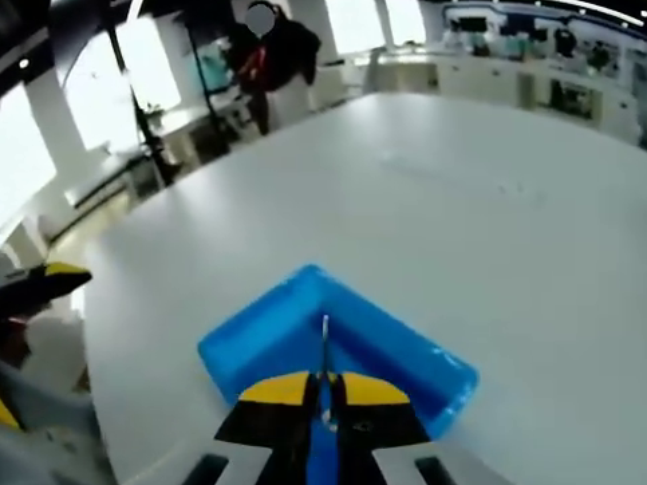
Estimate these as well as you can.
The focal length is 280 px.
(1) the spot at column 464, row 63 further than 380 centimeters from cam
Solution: No.
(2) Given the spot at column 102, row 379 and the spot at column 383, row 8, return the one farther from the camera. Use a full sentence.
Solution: When the spot at column 102, row 379 and the spot at column 383, row 8 are compared by camera distance, the farther is the spot at column 383, row 8.
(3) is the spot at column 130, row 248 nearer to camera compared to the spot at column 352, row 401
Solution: No.
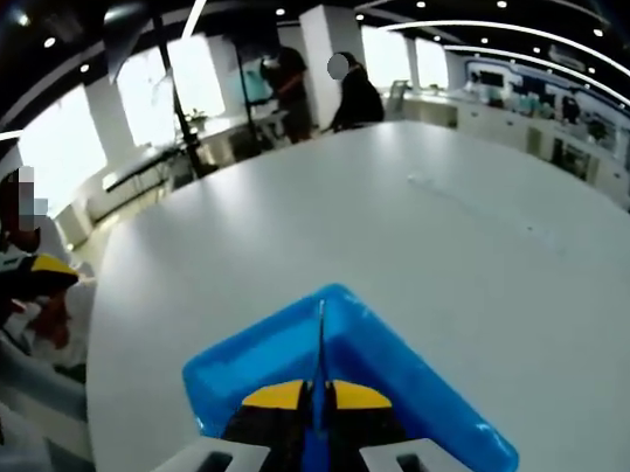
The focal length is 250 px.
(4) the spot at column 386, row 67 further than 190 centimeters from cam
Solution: Yes.
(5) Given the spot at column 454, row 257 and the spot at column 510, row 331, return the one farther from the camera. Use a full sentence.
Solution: When the spot at column 454, row 257 and the spot at column 510, row 331 are compared by camera distance, the farther is the spot at column 454, row 257.
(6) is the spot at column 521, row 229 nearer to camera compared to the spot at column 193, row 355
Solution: No.
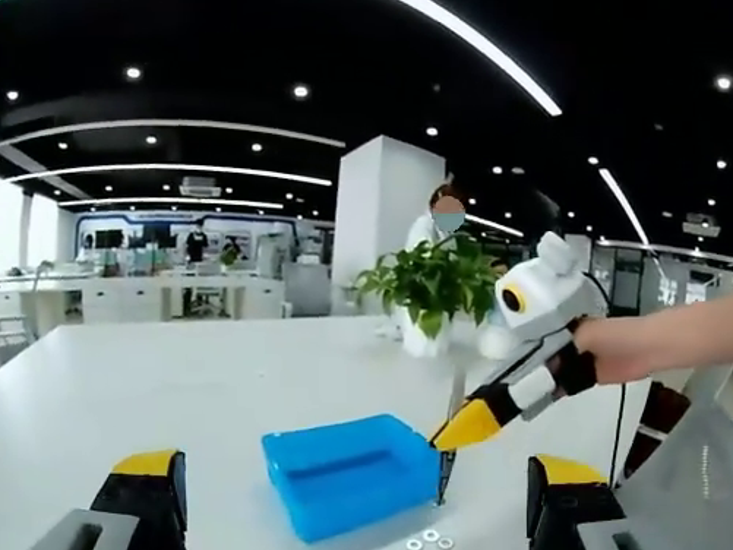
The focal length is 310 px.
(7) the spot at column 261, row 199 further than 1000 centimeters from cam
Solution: No.
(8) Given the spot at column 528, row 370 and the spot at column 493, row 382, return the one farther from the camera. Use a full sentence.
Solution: When the spot at column 528, row 370 and the spot at column 493, row 382 are compared by camera distance, the farther is the spot at column 493, row 382.
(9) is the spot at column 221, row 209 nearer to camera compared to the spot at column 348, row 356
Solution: No.
